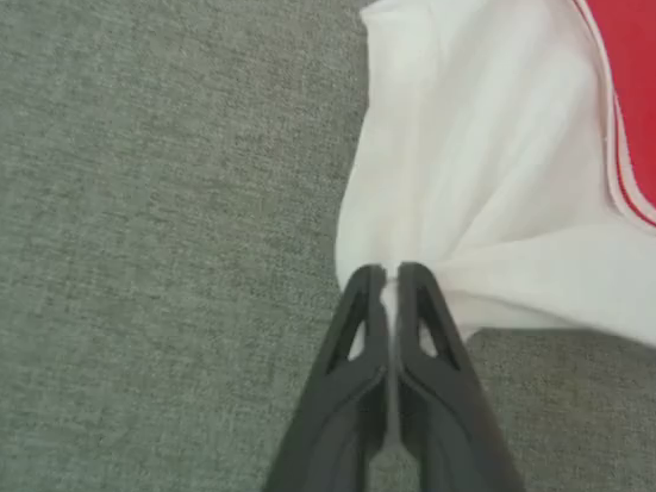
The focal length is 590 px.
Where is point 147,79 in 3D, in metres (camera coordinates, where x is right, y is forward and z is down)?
(-0.046, 0.155, -0.043)

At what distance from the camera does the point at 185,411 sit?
0.455 ft

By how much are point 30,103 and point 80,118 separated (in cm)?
1.2

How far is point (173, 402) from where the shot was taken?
0.455ft

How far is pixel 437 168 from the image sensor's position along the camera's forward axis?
0.14 m

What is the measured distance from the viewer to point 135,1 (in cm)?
16.1

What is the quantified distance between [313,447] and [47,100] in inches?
4.65

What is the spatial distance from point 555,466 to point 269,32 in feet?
0.47

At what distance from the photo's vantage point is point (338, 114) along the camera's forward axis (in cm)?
16.4

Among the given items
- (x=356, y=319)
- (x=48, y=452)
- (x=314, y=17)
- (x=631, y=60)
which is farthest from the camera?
(x=631, y=60)

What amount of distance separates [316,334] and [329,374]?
69 millimetres

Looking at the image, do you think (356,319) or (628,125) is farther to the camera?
(628,125)

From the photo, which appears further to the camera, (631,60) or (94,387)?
(631,60)

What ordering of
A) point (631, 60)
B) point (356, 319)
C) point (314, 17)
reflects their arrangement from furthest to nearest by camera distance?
1. point (631, 60)
2. point (314, 17)
3. point (356, 319)

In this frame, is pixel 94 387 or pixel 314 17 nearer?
pixel 94 387

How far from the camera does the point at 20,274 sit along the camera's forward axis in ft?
0.45

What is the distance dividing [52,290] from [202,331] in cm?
3.3

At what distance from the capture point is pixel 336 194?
15.7cm

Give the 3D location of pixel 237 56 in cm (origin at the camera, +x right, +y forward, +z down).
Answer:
(-2.5, 16.2, -5.2)

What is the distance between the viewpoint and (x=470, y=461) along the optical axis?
6.6 centimetres

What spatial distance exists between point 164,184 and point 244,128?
2.5 cm

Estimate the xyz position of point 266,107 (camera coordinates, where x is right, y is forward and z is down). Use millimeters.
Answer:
(-17, 159, -37)

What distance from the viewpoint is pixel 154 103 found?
153 mm
